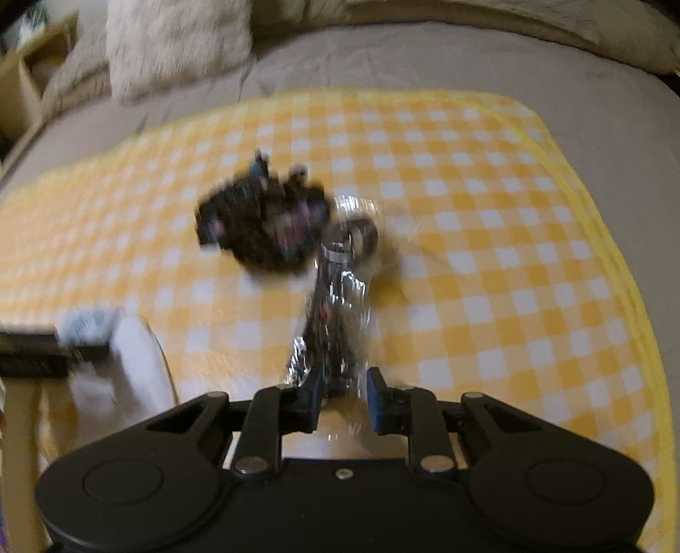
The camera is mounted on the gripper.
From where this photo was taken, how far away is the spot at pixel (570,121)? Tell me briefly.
About 304 mm.
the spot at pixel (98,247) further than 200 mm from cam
yes
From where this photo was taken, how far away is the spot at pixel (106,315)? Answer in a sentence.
I'd say 208 mm.
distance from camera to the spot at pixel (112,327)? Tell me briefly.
Roughly 207 mm from the viewpoint.
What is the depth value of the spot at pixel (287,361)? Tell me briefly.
Roughly 188 mm.
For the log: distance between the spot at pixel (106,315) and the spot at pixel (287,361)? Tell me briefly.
Looks like 169 mm.
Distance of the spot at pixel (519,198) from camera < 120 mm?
no
